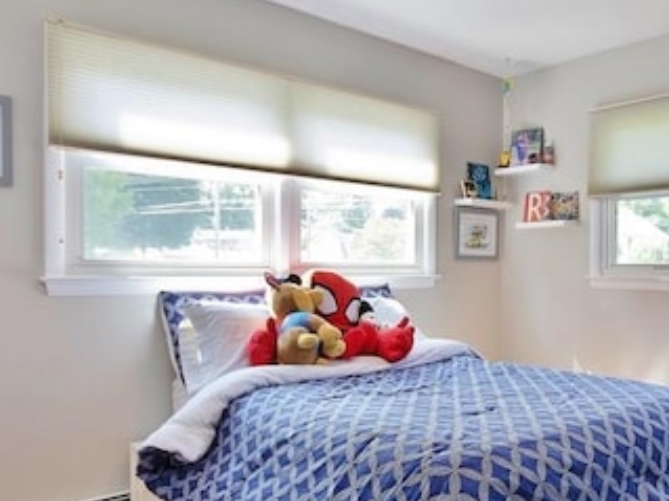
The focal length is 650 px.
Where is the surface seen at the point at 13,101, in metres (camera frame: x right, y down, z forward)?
(-1.06, -0.51, 2.52)

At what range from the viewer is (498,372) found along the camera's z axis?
236 cm

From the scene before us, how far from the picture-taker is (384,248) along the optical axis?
3468 millimetres

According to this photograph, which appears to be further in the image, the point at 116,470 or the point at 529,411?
the point at 116,470

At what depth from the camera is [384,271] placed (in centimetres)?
340

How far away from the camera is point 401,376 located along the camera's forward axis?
2.37 m

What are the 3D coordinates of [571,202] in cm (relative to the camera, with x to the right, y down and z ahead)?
(134, -27, 347)

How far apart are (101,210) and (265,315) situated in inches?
28.6

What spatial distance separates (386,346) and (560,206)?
1.58 metres

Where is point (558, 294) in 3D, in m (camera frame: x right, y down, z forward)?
(1.30, 0.26, 3.55)

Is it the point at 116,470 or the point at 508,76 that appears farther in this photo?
the point at 508,76

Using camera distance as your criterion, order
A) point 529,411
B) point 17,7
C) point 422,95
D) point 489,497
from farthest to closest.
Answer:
point 422,95 → point 17,7 → point 529,411 → point 489,497

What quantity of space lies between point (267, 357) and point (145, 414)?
62 cm

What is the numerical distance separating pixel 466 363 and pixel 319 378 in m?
0.64

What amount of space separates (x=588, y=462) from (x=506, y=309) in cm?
245

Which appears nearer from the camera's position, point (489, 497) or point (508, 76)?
point (489, 497)

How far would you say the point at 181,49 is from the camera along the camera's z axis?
2795 mm

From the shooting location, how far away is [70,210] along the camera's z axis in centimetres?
262

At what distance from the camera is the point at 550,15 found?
2971 mm

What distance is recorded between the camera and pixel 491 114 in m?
3.87

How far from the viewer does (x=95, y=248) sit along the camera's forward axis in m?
2.67

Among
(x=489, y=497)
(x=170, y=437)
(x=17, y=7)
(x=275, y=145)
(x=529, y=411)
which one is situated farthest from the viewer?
(x=275, y=145)

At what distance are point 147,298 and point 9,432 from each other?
0.64 metres
